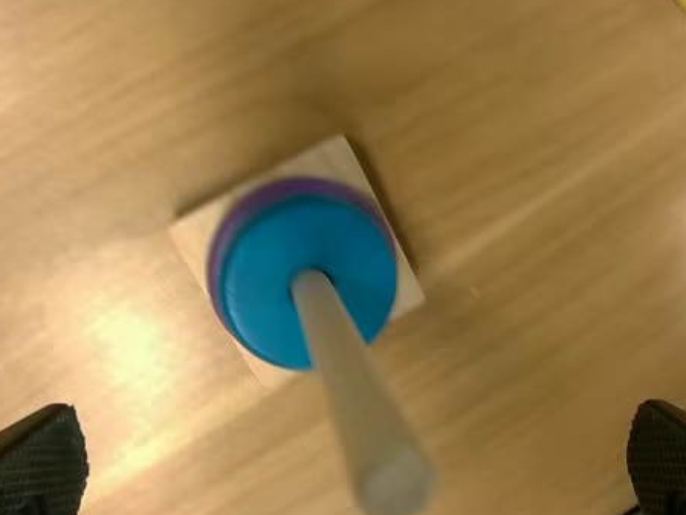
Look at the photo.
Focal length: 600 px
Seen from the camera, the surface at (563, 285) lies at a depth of 0.30 m.
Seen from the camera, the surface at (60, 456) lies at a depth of 0.08 m.
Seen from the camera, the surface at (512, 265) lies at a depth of 0.30 m.
